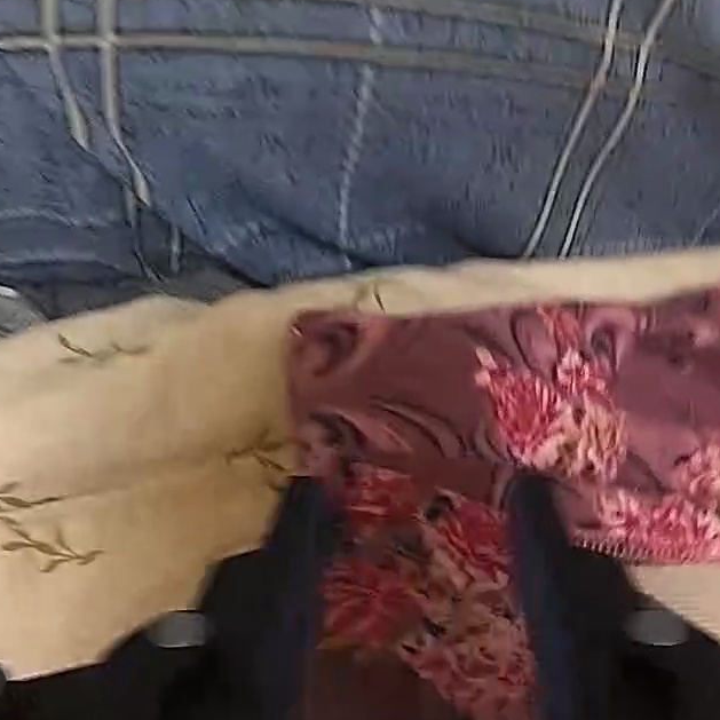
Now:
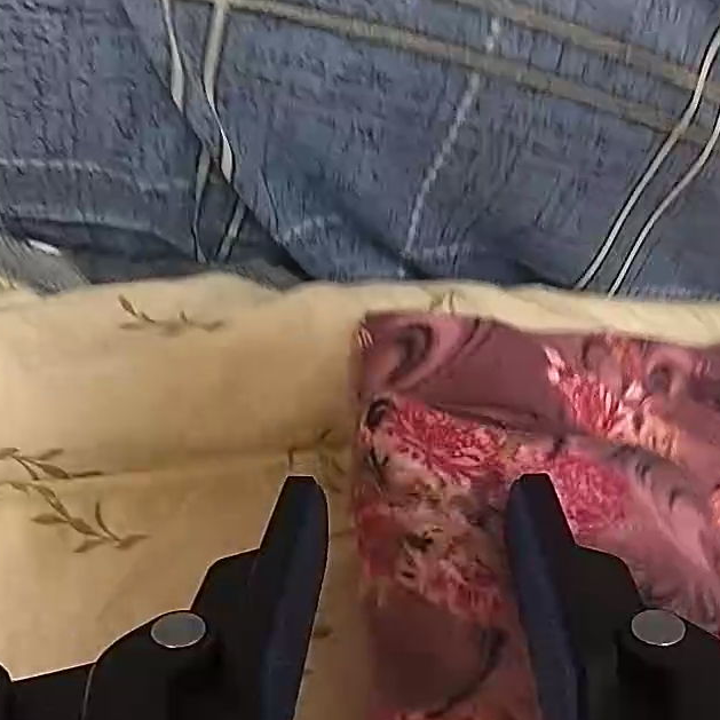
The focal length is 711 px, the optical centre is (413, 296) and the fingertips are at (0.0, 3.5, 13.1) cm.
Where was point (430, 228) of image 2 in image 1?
[362, 217]
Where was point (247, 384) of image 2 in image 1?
[180, 399]
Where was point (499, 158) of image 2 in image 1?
[411, 142]
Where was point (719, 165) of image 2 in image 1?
[649, 112]
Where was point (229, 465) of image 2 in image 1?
[171, 477]
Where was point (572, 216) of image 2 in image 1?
[503, 185]
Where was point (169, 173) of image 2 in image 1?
[98, 207]
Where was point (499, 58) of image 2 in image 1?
[387, 46]
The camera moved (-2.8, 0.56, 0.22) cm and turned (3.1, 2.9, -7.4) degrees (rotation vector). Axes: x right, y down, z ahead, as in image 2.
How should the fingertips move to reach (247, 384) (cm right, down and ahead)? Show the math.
Match in image 1: (180, 399)
Lens distortion: small
With the camera's turn undone = (180, 399) rotated by (-3.1, -2.9, 7.4) degrees = (123, 407)
Parallax in x = 123 - 247 = -124 px
Pixels from centre = 123 - 413 = -290 px
Depth = (focal length * move right - pixels from centre * move ahead) / parallax = (711 * (-2.8) - (-290) * 0.22) / (-124) = (-1990.8 - (-63.8)) / (-124) = -1927 / (-124) = 15.5 cm
Right of the camera = (x - centre x) * depth / focal length = (247 - 413) * 15.5 / 711 = -3.6 cm
Down from the camera = (y - centre y) * depth / focal length = (384 - 296) * 15.5 / 711 = 1.9 cm
Offset = (right, down, depth) - fingertips = (-3.6, 1.9, 15.5) - (0.0, 3.5, 13.1) = (-3.6, -1.6, 2.4) cm
Between the fingers? no
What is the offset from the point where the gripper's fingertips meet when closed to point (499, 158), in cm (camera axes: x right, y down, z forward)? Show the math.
Match in image 1: (411, 142)
Lens distortion: small
With the camera's turn undone = (411, 142) rotated by (-3.1, -2.9, 7.4) degrees = (392, 180)
Parallax in x = 392 - 499 = -107 px
Pixels from centre = 392 - 413 = -21 px
Depth = (focal length * move right - pixels from centre * move ahead) / parallax = (711 * (-2.8) - (-21) * 0.22) / (-107) = (-1990.8 - (-4.62)) / (-107) = -1986.18 / (-107) = 18.6 cm
Right of the camera = (x - centre x) * depth / focal length = (499 - 413) * 18.6 / 711 = 2.2 cm
Down from the camera = (y - centre y) * depth / focal length = (158 - 296) * 18.6 / 711 = -3.6 cm
Offset = (right, down, depth) - fingertips = (2.2, -3.6, 18.6) - (0.0, 3.5, 13.1) = (2.2, -7.1, 5.5) cm
Between the fingers? no
